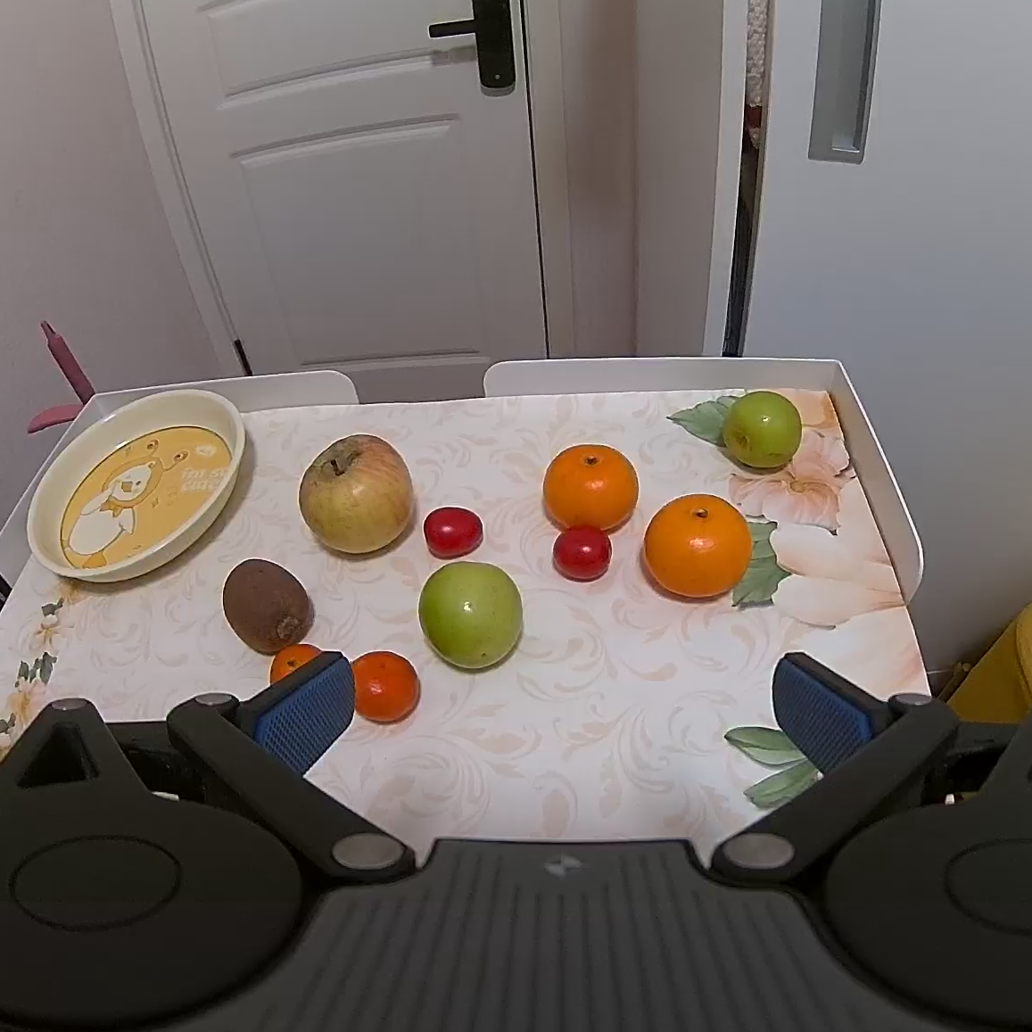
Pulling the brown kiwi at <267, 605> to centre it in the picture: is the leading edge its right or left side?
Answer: Right.
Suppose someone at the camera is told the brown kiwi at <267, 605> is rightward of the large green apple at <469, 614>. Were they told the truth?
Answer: No.
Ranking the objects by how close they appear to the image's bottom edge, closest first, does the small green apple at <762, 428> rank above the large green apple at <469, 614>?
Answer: No.
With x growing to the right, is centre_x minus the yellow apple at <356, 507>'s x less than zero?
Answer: No.
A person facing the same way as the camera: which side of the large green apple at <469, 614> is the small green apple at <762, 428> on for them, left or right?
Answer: Right.
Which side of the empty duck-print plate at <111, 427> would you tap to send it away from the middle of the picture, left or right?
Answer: Right.
